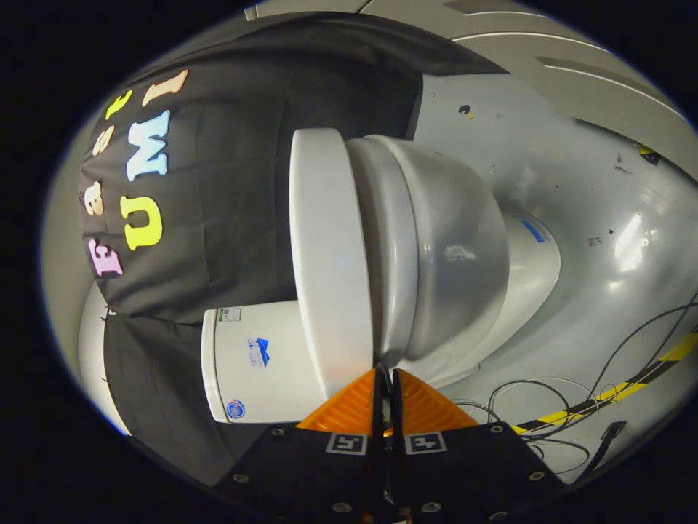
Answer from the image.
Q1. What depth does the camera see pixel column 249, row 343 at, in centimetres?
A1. 46.3 cm.

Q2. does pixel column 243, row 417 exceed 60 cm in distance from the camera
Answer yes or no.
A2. No.

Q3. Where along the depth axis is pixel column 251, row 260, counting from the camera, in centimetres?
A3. 111.0 cm.

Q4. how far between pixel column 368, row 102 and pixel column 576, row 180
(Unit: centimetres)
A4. 85.6 cm.

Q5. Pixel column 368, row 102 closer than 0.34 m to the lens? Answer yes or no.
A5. No.

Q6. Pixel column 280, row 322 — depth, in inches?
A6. 19.9 in.

